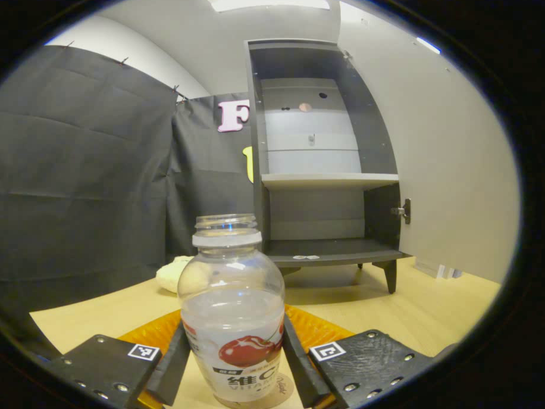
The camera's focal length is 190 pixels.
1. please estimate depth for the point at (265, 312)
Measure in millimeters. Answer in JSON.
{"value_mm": 87}
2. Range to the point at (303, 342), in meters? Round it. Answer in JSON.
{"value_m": 0.08}
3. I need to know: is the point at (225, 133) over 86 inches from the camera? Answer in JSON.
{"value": false}
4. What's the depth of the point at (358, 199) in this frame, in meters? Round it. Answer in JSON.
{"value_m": 0.68}
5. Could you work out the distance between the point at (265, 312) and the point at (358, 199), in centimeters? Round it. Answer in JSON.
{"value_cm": 69}
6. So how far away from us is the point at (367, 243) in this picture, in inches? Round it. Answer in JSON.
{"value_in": 22}
